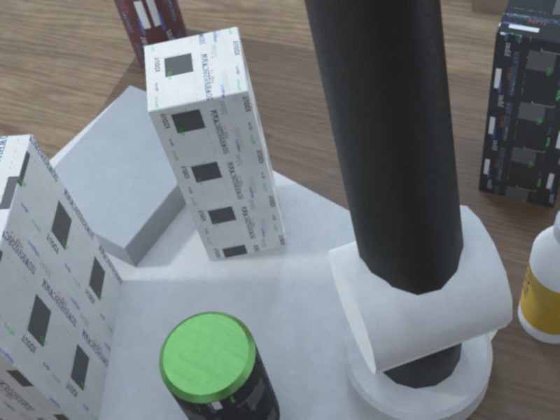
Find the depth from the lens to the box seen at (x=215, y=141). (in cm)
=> 56.7 cm.
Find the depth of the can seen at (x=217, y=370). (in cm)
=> 49.8 cm.
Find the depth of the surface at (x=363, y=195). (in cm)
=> 42.7 cm.
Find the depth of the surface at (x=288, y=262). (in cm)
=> 68.2 cm.
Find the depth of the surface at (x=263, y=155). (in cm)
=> 58.8 cm.
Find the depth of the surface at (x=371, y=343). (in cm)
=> 46.5 cm.
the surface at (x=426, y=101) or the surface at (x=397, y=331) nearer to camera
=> The surface at (x=426, y=101).
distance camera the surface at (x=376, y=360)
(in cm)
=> 47.3 cm.
